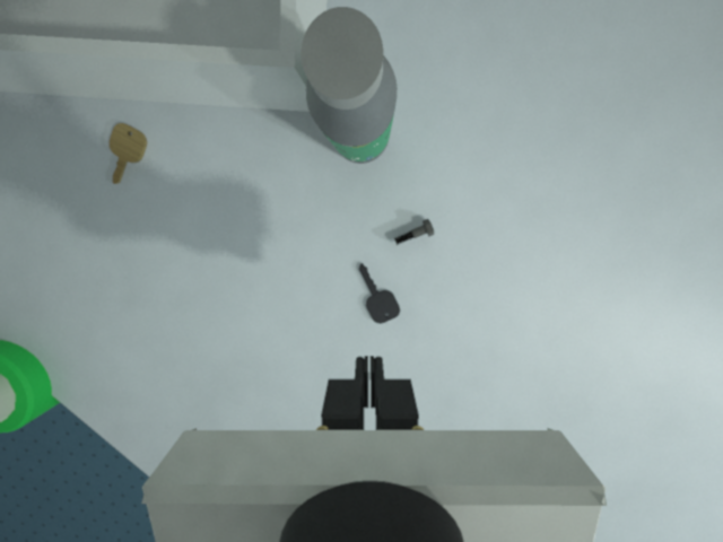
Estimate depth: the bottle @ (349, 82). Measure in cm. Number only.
11.7

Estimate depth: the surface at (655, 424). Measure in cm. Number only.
29.2

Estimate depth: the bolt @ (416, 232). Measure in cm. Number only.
25.5

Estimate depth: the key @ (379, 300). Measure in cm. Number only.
27.5

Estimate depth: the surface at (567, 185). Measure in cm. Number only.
25.1

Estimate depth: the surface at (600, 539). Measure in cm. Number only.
32.2

